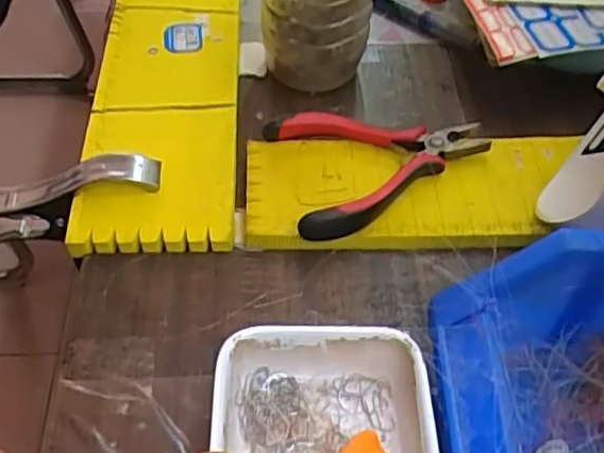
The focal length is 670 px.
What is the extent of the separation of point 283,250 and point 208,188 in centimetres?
4.9

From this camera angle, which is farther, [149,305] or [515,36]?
[515,36]

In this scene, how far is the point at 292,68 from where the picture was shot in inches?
15.16

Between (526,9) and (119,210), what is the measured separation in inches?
9.98

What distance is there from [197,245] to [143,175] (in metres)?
0.05

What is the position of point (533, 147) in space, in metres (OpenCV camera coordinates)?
(0.123, -0.042, 0.358)

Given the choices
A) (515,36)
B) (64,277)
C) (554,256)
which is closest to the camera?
(554,256)

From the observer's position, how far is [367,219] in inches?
12.59

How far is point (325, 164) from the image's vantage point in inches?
13.76

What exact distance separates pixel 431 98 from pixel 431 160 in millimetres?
75

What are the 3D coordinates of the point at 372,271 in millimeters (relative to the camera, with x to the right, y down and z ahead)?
(34, 21, 319)

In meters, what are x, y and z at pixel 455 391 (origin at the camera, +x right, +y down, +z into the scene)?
(0.058, 0.062, 0.253)

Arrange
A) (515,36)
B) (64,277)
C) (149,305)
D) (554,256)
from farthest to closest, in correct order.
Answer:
(64,277) → (515,36) → (149,305) → (554,256)

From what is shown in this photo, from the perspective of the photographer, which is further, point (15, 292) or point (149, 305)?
point (15, 292)

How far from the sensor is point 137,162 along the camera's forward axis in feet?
1.10

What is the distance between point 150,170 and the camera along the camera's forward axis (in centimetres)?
34.0

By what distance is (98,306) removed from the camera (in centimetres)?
30.2

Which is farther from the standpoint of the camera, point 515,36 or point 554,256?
point 515,36

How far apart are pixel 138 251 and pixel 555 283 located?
189 mm

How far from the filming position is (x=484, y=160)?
13.83 inches

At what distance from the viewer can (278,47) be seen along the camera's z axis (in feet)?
1.24

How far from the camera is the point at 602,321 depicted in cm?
26.0

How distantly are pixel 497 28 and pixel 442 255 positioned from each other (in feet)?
0.47
